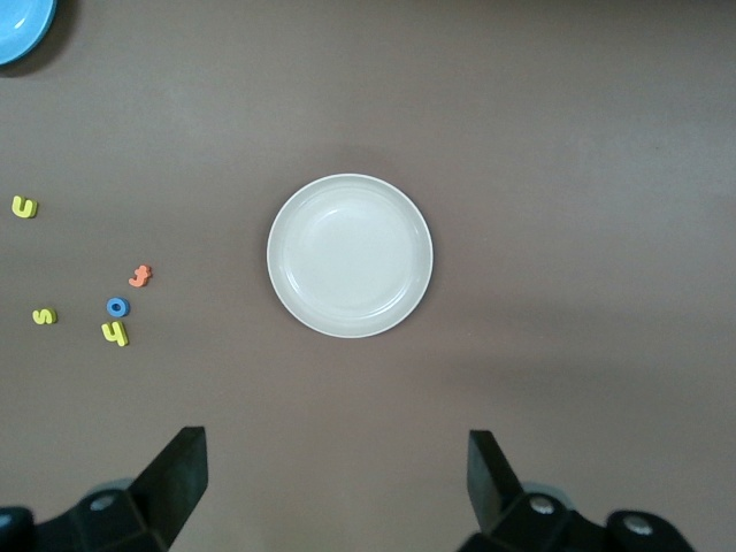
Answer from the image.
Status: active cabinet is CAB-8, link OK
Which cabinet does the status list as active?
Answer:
The active cabinet is CAB-8.
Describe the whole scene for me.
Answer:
A white round plate sits near the middle of a plain grey-brown surface, with a few small yellow, orange and blue letter-shaped pieces to its left. Part of a blue dish shows in the top-left corner. Two black gripper fingers come in from the bottom edge.
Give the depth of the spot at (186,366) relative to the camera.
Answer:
Estimated at 59.4 centimeters.
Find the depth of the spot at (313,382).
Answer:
59.4 centimeters or so.
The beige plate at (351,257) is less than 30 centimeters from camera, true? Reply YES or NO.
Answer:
NO.
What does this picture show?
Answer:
It's a view past two black gripper fingers of a tabletop-like surface with a white plate, small coloured letter shapes and the edge of a blue dish.
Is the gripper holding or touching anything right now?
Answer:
No, the gripper is open with nothing between its fingers.
